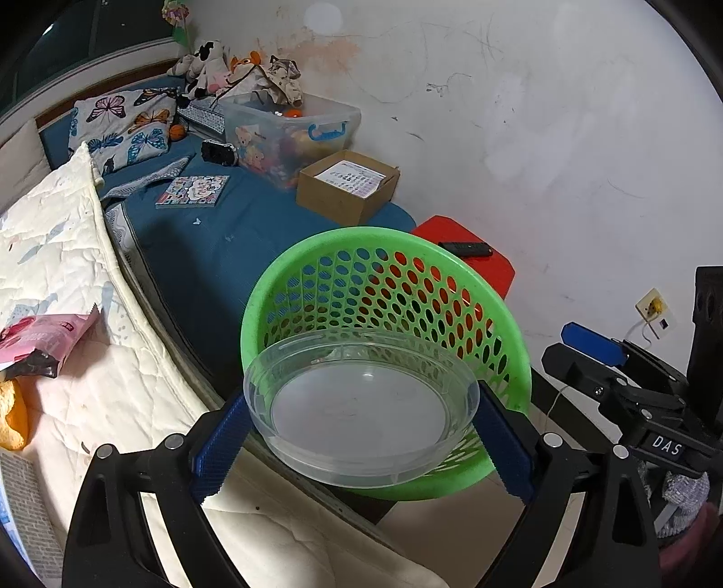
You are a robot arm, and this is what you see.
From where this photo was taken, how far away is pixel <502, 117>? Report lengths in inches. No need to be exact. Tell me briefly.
The distance from the camera to pixel <502, 117> is 21 inches.
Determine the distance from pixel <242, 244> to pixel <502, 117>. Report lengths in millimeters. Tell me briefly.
Pixel <242, 244> and pixel <502, 117> are 738 millimeters apart.
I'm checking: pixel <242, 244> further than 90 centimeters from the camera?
no
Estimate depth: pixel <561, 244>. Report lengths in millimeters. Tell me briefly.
The z-distance from the camera to pixel <561, 244> is 612 millimeters.
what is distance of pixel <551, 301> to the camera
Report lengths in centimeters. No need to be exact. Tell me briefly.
The camera is separated from pixel <551, 301> by 71 centimeters.
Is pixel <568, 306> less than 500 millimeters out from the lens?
no
